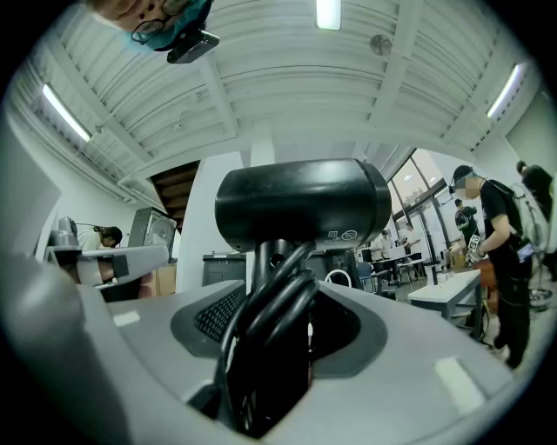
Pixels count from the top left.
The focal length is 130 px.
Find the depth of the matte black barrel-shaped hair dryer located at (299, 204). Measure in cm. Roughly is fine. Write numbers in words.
ten centimetres
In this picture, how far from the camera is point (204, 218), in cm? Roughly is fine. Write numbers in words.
one hundred forty-one centimetres
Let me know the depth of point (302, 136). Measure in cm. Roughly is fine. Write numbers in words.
one hundred fifty-three centimetres
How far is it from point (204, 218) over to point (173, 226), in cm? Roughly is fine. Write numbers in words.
one hundred thirteen centimetres
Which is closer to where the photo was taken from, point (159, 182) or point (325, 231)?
point (325, 231)
